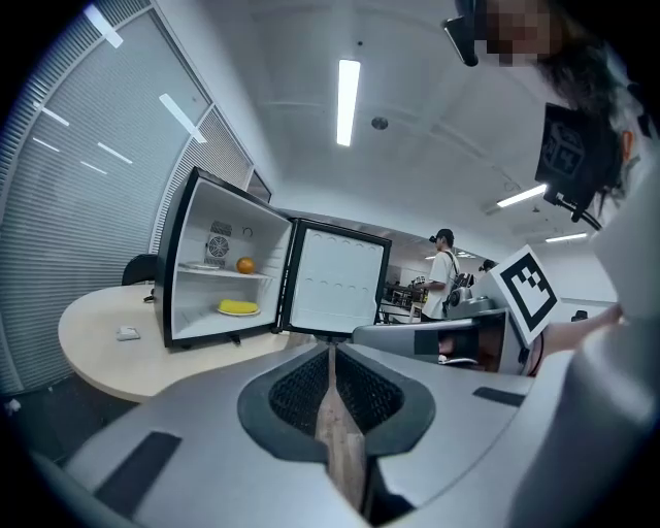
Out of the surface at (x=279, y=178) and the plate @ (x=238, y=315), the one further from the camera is the surface at (x=279, y=178).
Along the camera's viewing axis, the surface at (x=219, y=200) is 40.1 cm out.
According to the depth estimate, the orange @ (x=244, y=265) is 51.6 cm from the camera.
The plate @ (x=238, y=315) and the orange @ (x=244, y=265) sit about 18.5 cm from each other.
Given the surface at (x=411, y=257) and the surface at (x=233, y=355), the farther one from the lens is the surface at (x=411, y=257).
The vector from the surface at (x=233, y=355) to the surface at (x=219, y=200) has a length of 46.5 cm.
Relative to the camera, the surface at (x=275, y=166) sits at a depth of 256.2 cm.
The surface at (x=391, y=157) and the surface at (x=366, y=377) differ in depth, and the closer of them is the surface at (x=366, y=377).
